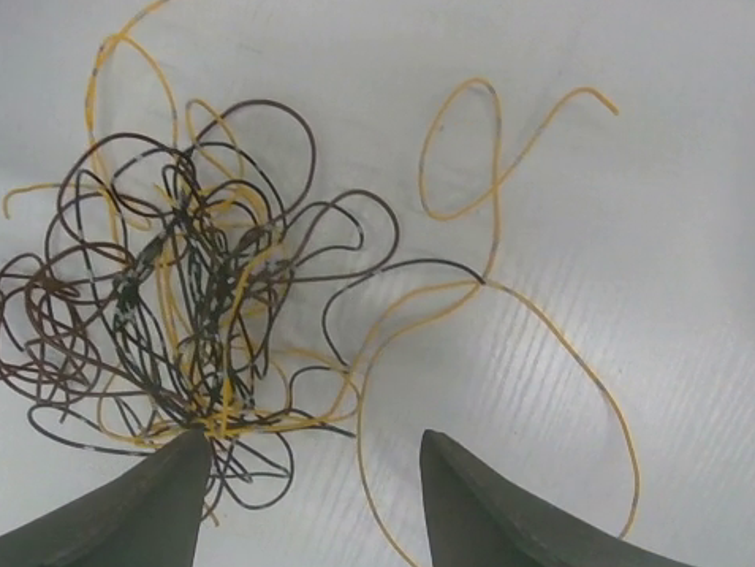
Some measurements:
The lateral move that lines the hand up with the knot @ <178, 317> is 6 centimetres left.
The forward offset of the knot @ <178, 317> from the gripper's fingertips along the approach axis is 12 centimetres.
